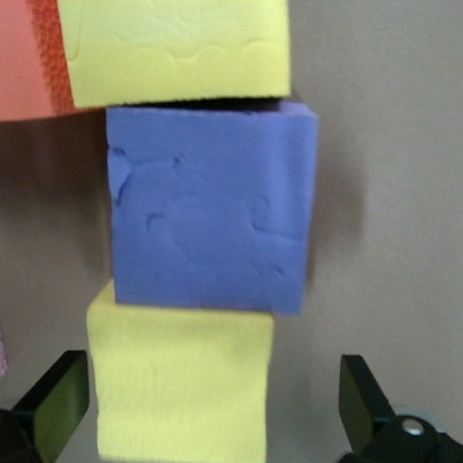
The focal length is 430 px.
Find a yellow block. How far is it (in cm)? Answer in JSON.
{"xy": [168, 22], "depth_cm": 10.9}
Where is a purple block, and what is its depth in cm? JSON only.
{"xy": [212, 181], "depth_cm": 12.2}
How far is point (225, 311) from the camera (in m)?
0.132
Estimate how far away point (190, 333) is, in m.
0.132
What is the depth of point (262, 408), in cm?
13.8
